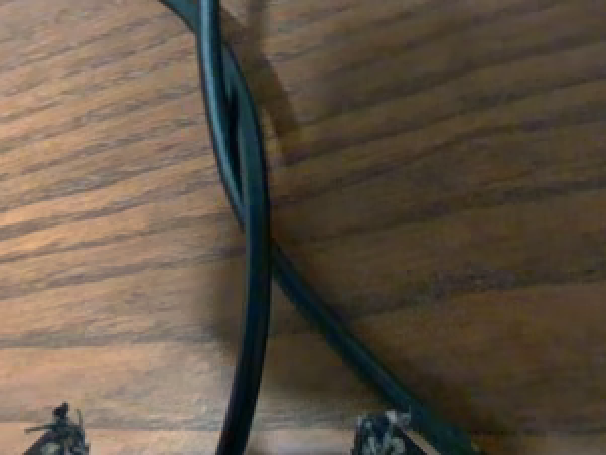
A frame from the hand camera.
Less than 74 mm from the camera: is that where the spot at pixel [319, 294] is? Nope.
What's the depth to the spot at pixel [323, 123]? 129 mm.
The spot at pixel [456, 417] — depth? 120 mm.
